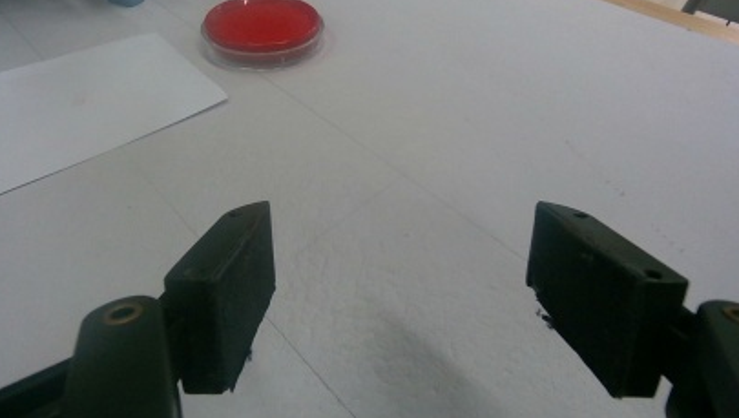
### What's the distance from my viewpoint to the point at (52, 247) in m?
Approximately 0.157 m.

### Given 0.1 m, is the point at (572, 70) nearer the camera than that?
no

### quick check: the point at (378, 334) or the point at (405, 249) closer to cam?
The point at (378, 334) is the nearer one.

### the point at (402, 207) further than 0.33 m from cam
no

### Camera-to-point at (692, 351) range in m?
It's about 0.063 m away.

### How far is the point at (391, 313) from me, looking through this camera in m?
Looks like 0.147 m.

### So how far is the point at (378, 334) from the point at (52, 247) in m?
About 0.135 m, straight-line.

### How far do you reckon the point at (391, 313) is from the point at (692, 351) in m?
I get 0.096 m.

